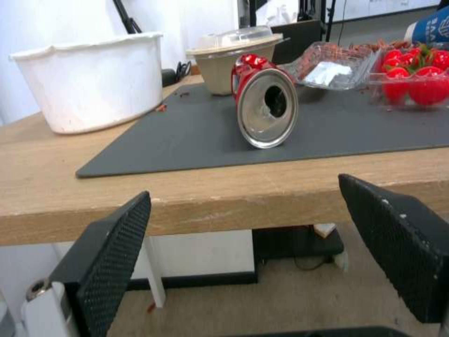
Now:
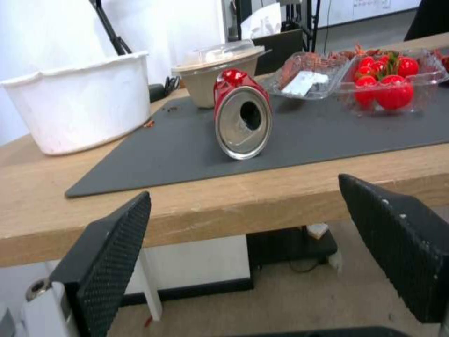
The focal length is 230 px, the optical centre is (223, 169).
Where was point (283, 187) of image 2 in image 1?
[312, 180]
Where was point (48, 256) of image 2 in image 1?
[58, 237]
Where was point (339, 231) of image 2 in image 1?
[346, 231]
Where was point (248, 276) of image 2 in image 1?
[252, 270]
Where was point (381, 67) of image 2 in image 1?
[411, 59]
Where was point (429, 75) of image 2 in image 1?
out of view
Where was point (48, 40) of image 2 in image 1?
[60, 19]
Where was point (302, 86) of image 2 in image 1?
[325, 76]
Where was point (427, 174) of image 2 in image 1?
out of view
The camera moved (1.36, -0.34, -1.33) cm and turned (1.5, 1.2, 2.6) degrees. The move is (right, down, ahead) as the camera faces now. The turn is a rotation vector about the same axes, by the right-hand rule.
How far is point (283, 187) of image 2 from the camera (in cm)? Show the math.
Same point in image 1: (312, 180)
Lens distortion: small
Corrected for the turn = (312, 180) rotated by (-1.5, -1.2, -2.6) degrees = (307, 182)
Shift in x = 307 - 283 = 24 px
Pixels from centre = 307 - 223 = 84 px
Depth = (focal length · move right - pixels from centre · move ahead) / shift = (230 · 1.36 - 84 · (-1.33)) / 24 = (312.8 - (-111.72)) / 24 = 424.52 / 24 = 17.7 cm
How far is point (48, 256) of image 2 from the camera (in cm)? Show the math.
Same point in image 1: (58, 237)
Lens distortion: small, but non-square pixels can throw off triangulation
Depth by eye ≈ 19.4 cm
